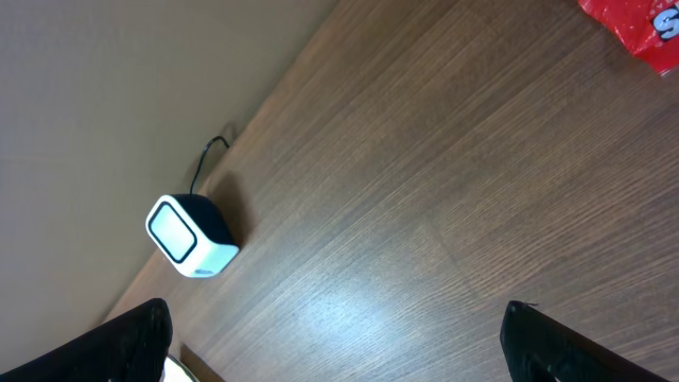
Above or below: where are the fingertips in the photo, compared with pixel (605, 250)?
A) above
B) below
B
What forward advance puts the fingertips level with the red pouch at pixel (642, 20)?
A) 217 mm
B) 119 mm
A
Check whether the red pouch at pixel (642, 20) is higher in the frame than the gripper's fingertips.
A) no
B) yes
B
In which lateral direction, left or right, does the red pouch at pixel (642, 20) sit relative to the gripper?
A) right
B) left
A
